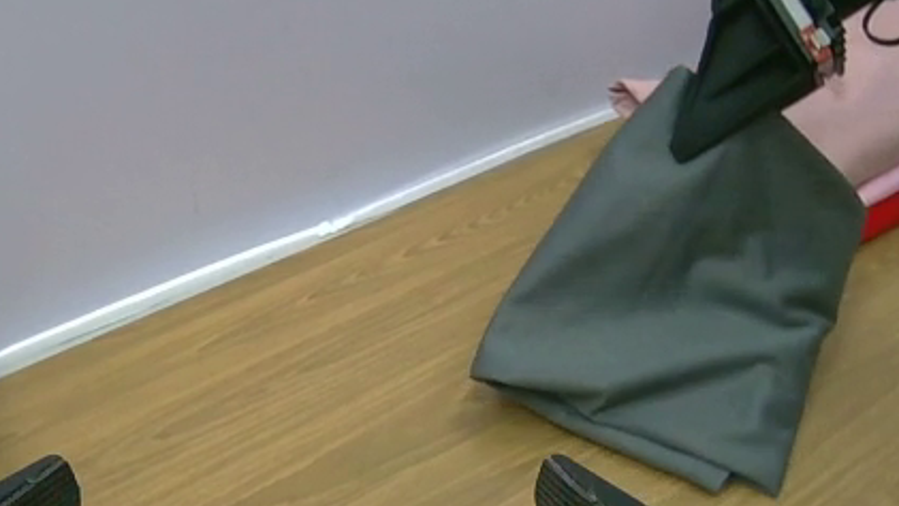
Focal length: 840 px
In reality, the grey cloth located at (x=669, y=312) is 17.9 centimeters wide.
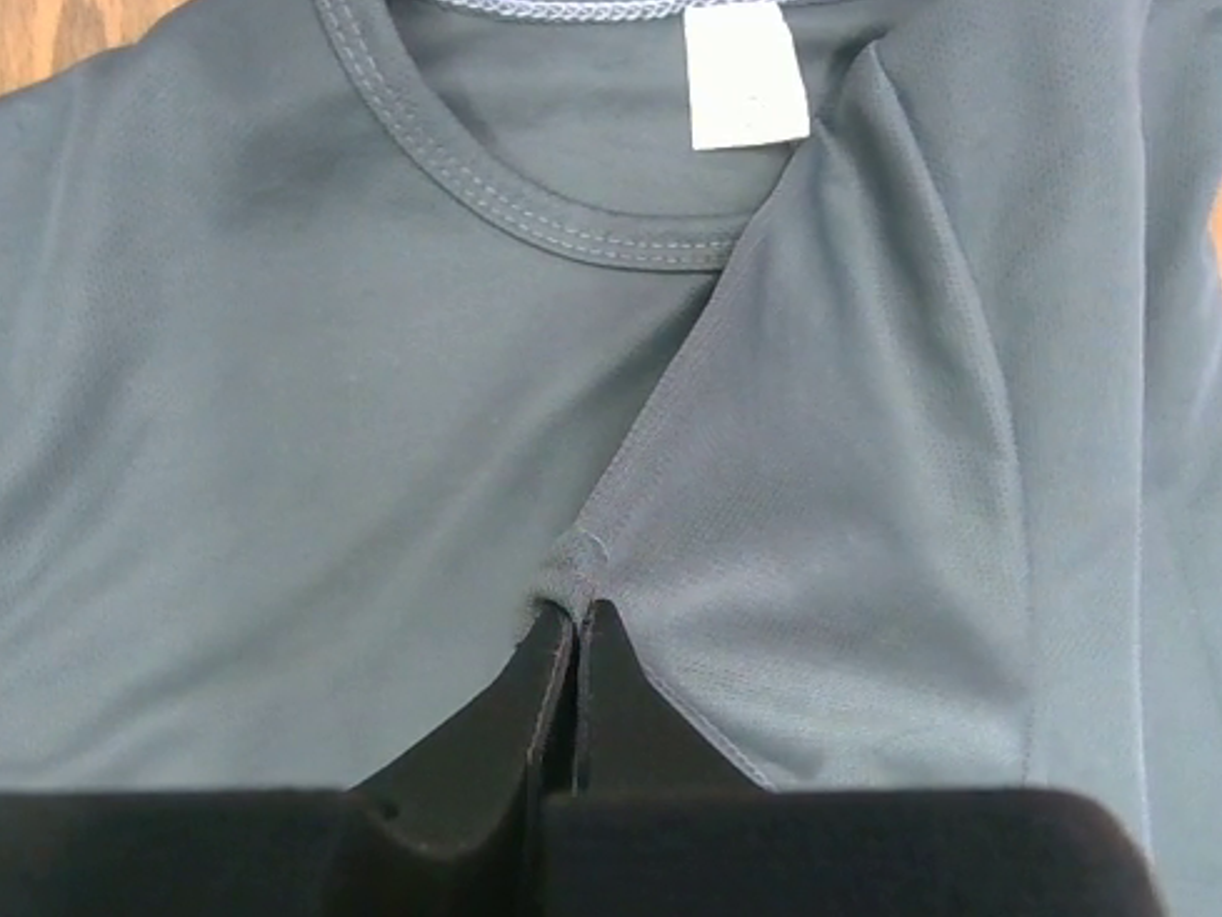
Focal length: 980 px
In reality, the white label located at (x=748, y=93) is 2.4 centimeters wide.
